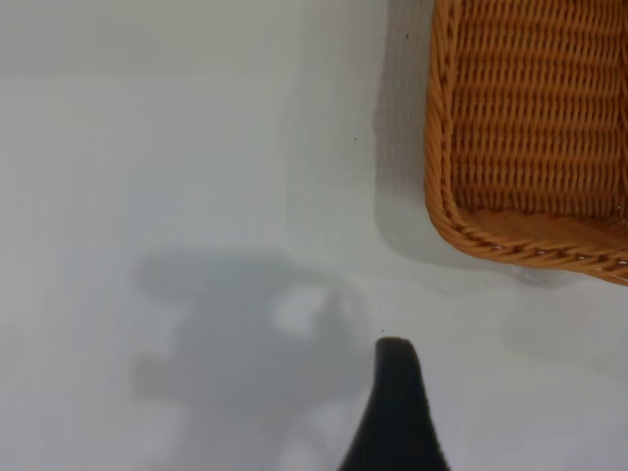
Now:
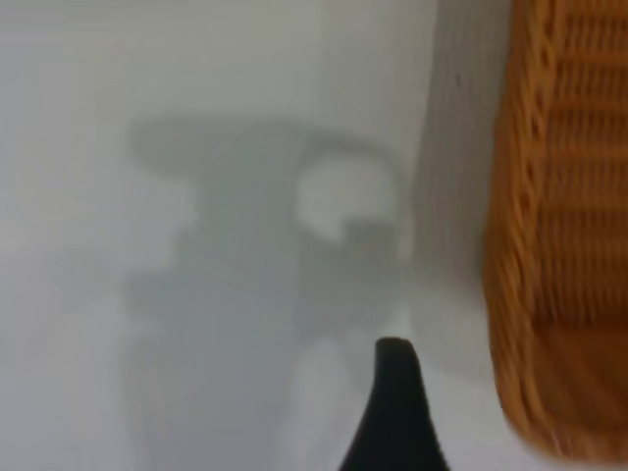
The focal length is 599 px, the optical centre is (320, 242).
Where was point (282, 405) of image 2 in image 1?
[276, 287]
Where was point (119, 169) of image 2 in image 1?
[152, 98]
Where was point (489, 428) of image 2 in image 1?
[445, 310]
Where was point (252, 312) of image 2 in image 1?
[253, 211]
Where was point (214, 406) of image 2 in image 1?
[221, 286]
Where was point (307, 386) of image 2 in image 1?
[297, 271]
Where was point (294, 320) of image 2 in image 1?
[286, 218]
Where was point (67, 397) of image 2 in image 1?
[104, 275]
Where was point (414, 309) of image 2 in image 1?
[382, 212]
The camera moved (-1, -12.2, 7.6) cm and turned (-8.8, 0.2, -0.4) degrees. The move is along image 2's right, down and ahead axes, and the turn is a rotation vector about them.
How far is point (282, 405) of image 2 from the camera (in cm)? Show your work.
Match in image 1: (276, 287)
Lens distortion: small
With the camera's turn undone = (276, 287) rotated by (8.8, -0.2, 0.4) degrees = (274, 195)
Parallax in y = 195 − 405 = -210 px
Pixels from centre = 195 − 242 = -47 px
Depth = (focal length × move down − pixels from centre × move ahead) ÷ parallax = (599 × (-12.2) − (-47) × 7.6) ÷ (-210) = (-7307.8 − (-357.2)) ÷ (-210) = -6950.6 ÷ (-210) = 33.1 cm
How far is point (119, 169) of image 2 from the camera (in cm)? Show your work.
Match in image 1: (152, 98)
Lens distortion: small
With the camera's turn undone = (152, 98) rotated by (8.8, -0.2, 0.4) degrees = (142, -5)
Parallax in y = -5 − 169 = -174 px
Pixels from centre = -5 − 242 = -247 px
Depth = (focal length × move down − pixels from centre × move ahead) ÷ parallax = (599 × (-12.2) − (-247) × 7.6) ÷ (-174) = (-7307.8 − (-1877.2)) ÷ (-174) = -5430.6 ÷ (-174) = 31.2 cm
